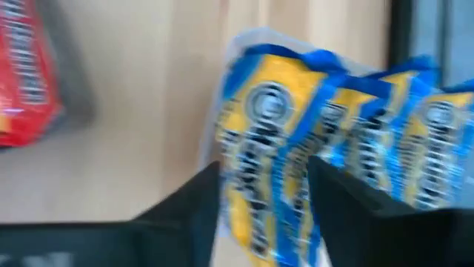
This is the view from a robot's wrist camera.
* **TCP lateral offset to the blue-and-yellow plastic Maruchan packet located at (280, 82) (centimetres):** right by 1.4
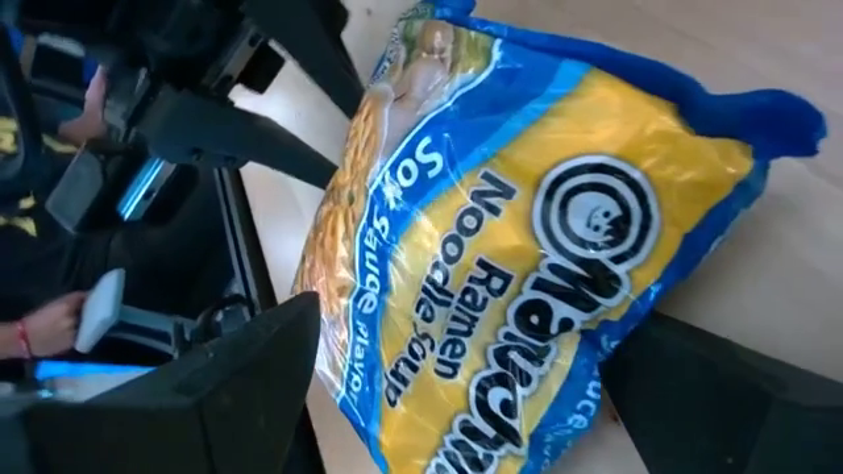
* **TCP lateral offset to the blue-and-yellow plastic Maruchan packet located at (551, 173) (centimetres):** right by 1.3
